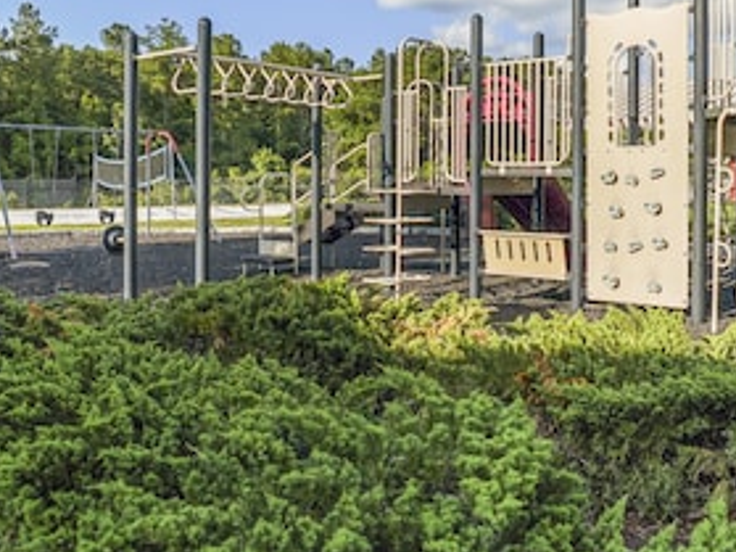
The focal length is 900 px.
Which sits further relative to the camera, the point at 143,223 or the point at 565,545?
the point at 143,223

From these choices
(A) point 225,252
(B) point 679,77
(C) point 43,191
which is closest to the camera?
(B) point 679,77

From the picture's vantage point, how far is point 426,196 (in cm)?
981

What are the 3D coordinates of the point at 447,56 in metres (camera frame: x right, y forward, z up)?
(0.82, 9.01, 2.25)

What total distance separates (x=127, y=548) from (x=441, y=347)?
230 cm

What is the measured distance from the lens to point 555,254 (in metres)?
8.34

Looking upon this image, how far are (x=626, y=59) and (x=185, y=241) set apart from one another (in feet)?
39.1

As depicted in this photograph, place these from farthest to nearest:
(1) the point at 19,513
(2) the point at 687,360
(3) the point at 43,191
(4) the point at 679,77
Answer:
(3) the point at 43,191 > (4) the point at 679,77 > (2) the point at 687,360 > (1) the point at 19,513

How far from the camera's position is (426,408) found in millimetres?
2768

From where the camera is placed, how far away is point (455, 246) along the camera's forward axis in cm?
1109

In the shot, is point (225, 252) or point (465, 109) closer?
point (465, 109)

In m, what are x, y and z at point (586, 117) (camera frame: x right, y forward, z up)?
(1.90, 7.48, 1.37)

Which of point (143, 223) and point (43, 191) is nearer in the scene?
point (143, 223)

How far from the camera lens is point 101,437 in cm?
283

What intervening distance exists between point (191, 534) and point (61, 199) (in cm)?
3481

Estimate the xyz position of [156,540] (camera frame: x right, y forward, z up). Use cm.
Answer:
(-45, 212, -56)

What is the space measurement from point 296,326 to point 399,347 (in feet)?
1.98

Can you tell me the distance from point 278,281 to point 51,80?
3940 cm

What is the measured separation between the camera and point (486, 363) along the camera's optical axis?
3857mm

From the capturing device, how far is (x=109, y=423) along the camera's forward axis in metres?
2.85

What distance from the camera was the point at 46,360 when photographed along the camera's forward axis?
3.90 m

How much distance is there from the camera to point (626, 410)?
10.5 ft

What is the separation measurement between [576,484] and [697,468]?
100 cm
